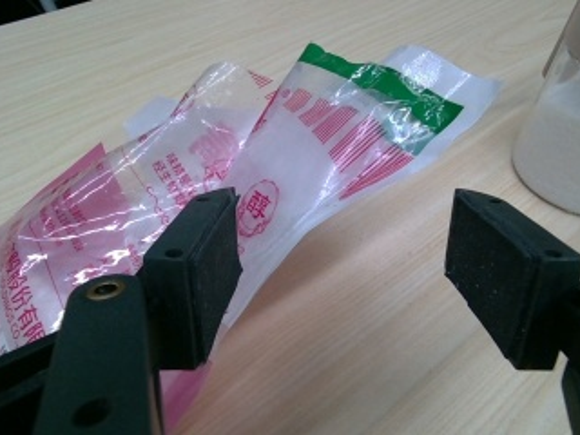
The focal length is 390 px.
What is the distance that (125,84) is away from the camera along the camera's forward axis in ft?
1.05

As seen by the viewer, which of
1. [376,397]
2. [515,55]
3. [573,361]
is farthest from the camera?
[515,55]

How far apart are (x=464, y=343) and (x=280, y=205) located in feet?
0.37

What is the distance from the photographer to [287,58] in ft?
1.09

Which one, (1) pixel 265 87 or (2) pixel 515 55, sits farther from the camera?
(2) pixel 515 55

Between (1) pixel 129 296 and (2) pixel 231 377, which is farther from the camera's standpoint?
(2) pixel 231 377

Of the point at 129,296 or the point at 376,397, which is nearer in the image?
the point at 129,296

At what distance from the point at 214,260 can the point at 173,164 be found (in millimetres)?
91

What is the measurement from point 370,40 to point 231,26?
13.4 centimetres

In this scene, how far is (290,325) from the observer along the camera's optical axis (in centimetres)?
17.8

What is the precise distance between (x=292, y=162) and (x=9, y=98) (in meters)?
0.31

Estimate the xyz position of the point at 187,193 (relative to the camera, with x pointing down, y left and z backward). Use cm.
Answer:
(-1.0, 4.0, -15.8)

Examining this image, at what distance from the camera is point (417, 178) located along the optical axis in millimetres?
231

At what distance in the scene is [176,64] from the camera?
1.101 ft

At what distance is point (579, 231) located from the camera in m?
0.20

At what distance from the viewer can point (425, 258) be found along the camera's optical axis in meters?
0.20

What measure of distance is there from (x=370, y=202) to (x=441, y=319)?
0.08 meters

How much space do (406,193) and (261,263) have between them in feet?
0.47

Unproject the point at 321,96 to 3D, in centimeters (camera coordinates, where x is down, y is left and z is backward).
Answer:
(-3.7, -1.0, -11.9)

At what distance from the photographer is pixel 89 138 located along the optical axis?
277mm

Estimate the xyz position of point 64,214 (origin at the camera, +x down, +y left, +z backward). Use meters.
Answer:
(-0.001, 0.091, -0.165)

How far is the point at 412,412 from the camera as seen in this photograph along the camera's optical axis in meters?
0.15

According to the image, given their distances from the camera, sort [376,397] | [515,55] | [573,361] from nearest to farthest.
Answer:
[573,361], [376,397], [515,55]
